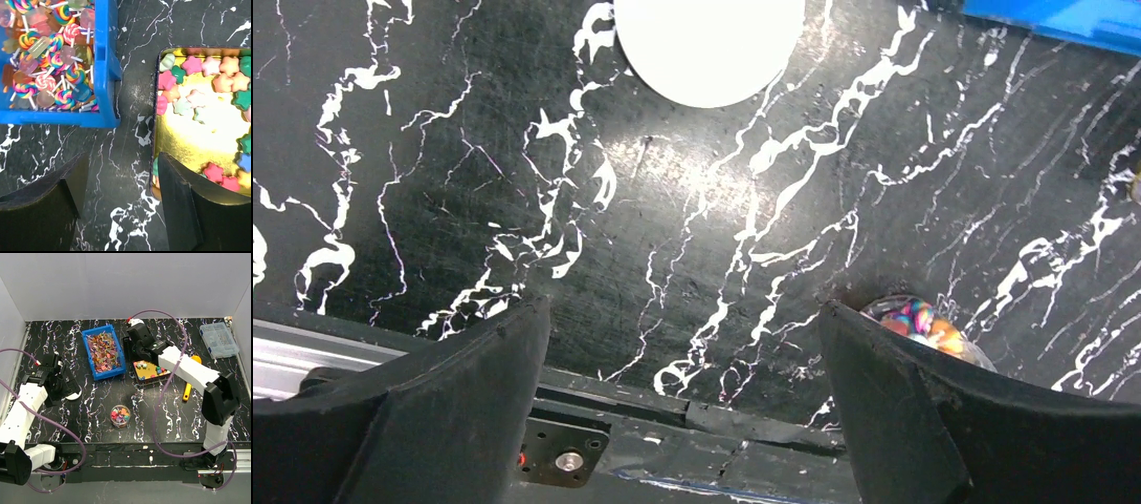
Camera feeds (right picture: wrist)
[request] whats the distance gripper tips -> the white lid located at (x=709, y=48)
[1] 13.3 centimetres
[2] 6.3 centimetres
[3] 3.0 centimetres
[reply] 1
